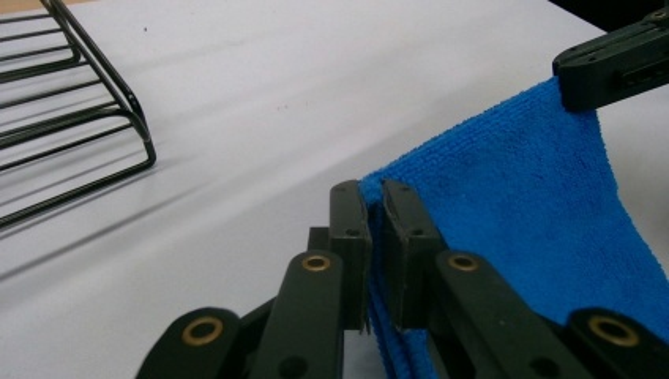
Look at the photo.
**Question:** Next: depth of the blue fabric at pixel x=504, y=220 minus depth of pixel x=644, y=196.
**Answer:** -9.0 cm

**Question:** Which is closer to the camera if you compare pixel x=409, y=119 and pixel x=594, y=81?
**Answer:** Pixel x=594, y=81

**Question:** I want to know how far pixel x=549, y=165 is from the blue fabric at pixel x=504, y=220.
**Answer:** 3.6 cm

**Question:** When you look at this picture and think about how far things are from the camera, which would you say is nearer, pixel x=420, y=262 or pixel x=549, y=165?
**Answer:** Pixel x=420, y=262

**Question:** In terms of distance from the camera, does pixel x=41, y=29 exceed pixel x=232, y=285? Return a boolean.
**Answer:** True

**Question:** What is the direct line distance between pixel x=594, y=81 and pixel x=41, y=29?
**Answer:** 33.7 cm

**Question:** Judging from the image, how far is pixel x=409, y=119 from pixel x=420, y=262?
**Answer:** 19.9 cm

